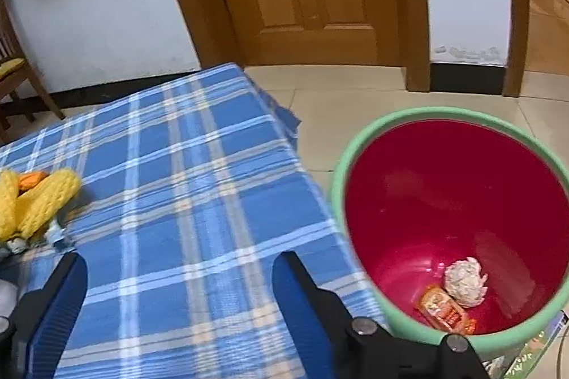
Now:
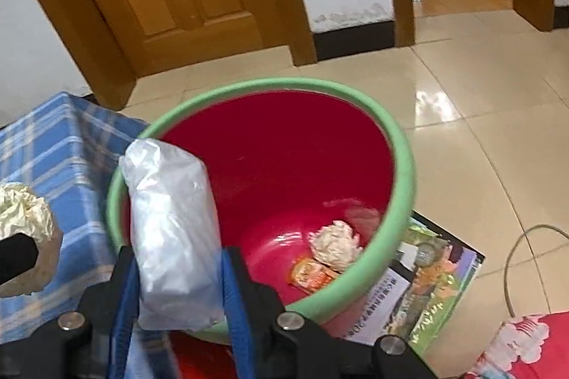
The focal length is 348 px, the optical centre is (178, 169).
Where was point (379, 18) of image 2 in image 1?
[493, 62]
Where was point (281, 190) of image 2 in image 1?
[435, 217]
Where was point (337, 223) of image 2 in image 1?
[469, 260]
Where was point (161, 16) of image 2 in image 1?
[283, 9]
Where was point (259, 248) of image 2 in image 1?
[392, 269]
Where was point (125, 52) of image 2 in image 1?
[239, 37]
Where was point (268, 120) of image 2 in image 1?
[457, 149]
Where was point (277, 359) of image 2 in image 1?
on the gripper
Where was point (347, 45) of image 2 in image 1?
[459, 82]
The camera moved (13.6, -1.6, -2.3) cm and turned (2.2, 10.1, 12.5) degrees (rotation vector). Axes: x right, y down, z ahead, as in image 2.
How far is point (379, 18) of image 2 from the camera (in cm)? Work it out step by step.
Match in image 1: (493, 62)
Lens distortion: too large to triangulate
Depth ≈ 107.4 cm
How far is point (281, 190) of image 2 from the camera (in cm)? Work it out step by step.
Match in image 1: (435, 217)
Lens distortion: too large to triangulate
Depth ≈ 41.7 cm
